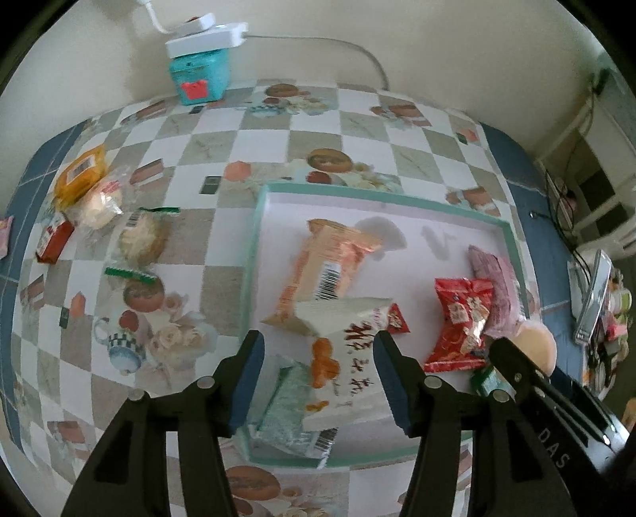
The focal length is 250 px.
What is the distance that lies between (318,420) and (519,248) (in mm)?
345

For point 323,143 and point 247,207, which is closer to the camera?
point 247,207

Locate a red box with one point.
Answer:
[54,241]

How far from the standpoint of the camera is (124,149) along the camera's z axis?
9.65 inches

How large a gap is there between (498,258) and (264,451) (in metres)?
0.29

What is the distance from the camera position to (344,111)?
300 mm

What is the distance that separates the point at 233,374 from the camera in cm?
7.6

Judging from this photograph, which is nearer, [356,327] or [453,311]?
[356,327]

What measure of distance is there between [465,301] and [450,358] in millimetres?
52

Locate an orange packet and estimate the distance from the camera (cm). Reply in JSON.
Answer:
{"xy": [326, 263], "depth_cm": 17.3}

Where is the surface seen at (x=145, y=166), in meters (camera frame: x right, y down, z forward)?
(-0.224, -0.140, 0.237)

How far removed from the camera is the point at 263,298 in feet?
0.67

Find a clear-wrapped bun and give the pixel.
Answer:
[101,201]

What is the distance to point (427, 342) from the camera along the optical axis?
0.21 meters

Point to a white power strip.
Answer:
(206,41)

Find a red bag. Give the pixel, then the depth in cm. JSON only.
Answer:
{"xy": [461, 314], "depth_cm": 17.5}

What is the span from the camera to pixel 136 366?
6.70 inches

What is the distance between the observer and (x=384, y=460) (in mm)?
144

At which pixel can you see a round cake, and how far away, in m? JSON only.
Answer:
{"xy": [143, 237], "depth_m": 0.189}

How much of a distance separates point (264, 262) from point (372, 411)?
150 mm

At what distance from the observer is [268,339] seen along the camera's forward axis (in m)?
0.19

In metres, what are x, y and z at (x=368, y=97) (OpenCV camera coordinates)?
(0.084, -0.287, 0.316)
